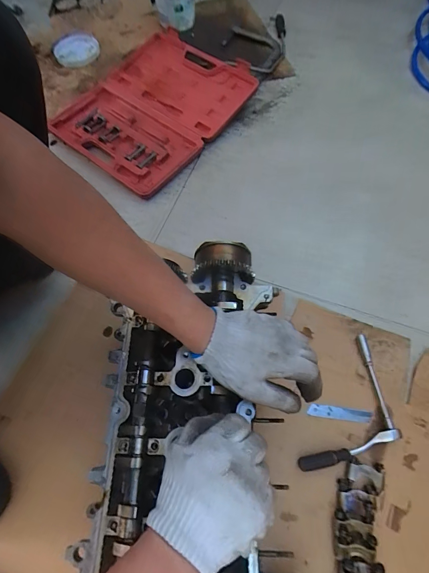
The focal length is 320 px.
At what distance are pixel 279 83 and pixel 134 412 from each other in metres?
0.864

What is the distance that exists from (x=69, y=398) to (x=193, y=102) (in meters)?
0.671

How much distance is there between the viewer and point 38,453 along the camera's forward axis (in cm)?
48.3

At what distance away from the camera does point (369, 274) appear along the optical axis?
1.974 feet

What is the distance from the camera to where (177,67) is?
2.440ft

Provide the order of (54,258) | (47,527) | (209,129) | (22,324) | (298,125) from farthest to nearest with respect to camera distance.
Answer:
(298,125)
(209,129)
(22,324)
(47,527)
(54,258)

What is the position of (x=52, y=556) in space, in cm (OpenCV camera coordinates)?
(-21.7, 36.1, 42.7)

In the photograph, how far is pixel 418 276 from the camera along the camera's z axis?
584 mm

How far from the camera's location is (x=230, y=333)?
0.353m

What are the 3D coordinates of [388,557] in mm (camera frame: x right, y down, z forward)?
(226, 351, 414)

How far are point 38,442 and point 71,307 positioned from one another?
218 mm

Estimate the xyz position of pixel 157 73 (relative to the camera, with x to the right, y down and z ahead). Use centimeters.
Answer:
(-13.9, -51.4, 77.2)

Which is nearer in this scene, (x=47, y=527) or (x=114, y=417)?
(x=114, y=417)

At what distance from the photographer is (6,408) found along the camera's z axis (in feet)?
1.649

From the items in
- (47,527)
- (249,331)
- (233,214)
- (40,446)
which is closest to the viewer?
(249,331)

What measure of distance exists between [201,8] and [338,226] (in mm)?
681

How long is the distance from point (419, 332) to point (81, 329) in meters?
0.588

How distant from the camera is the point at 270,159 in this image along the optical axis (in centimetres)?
70.1

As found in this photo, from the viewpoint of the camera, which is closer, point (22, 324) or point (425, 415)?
point (425, 415)

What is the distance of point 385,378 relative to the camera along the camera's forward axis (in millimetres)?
508

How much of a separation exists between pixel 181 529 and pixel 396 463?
0.349m

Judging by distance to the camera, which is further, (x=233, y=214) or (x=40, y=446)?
(x=233, y=214)

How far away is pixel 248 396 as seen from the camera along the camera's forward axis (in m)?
0.350
